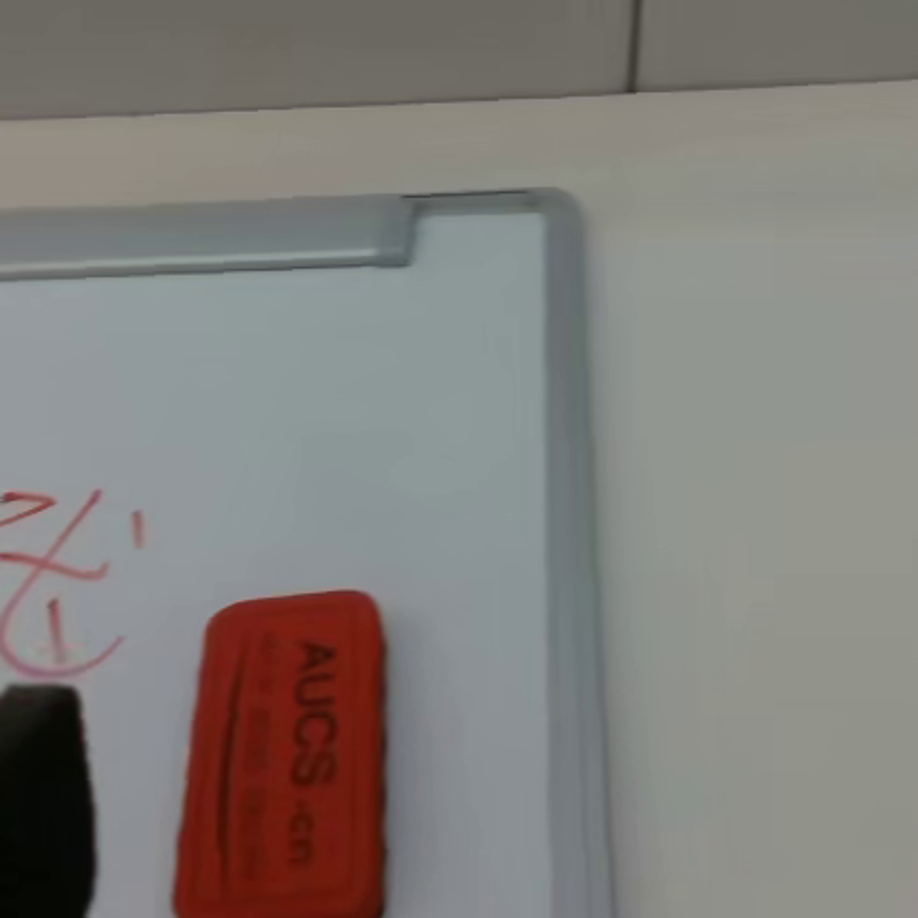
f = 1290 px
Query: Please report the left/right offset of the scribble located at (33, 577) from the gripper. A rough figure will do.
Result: left: 7 in
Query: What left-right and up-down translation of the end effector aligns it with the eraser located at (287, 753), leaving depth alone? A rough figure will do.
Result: left: 3 in; down: 7 in
